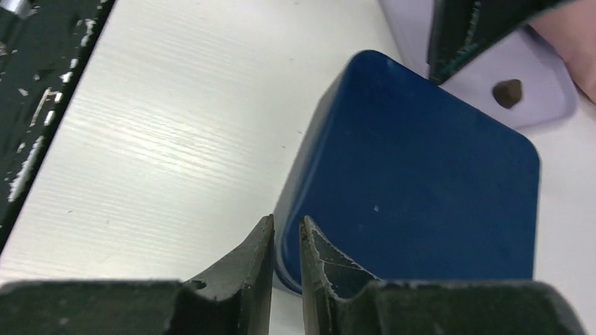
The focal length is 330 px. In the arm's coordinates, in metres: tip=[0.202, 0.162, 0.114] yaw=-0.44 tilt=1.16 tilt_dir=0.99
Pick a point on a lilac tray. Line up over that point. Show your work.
Lilac tray: at (521, 57)
Going straight down, the gripper lands at: (243, 241)
Gap right in the picture: about 0.324 m
Gap up in the picture: about 0.223 m
Picture right, in the arm's axes = (cos(yaw), sin(yaw)) = (cos(-0.44), sin(-0.44)) = (0.905, -0.426)
Picture up, in the arm's axes = (-sin(yaw), cos(yaw)) = (0.426, 0.905)
Move = gap right * picture right + gap up * picture up = 0.324 * (0.905, -0.426) + 0.223 * (0.426, 0.905) = (0.388, 0.064) m
New position = tip + move = (0.202, 0.162) + (0.388, 0.064) = (0.590, 0.226) m
Distance to move = sqrt(0.388^2 + 0.064^2) = 0.393 m
Already lined up (within 0.02 m)? 0.393 >= 0.02, so no
